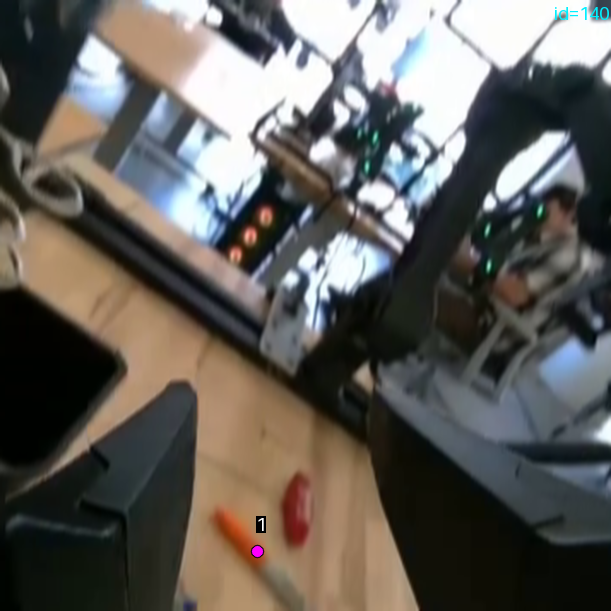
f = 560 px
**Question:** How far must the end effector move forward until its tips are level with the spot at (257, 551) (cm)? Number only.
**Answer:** 23.3

